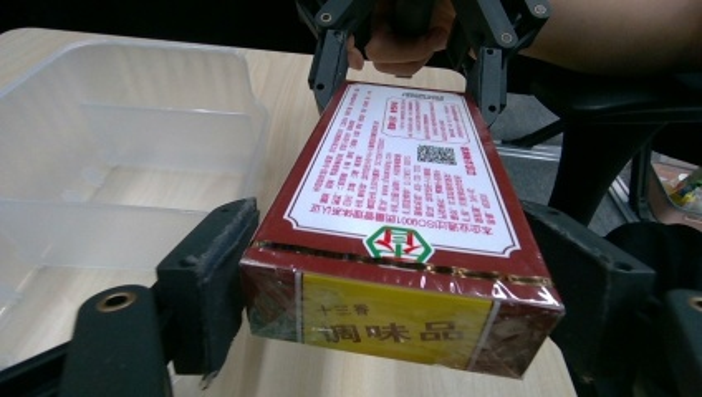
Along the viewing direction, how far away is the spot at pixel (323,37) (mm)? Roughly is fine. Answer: 167 millimeters
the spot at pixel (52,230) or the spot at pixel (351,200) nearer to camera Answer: the spot at pixel (351,200)
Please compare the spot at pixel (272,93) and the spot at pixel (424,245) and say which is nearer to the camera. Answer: the spot at pixel (424,245)
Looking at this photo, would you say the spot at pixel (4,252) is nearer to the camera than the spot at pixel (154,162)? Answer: yes
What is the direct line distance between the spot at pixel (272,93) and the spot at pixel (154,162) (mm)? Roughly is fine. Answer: 157 millimeters
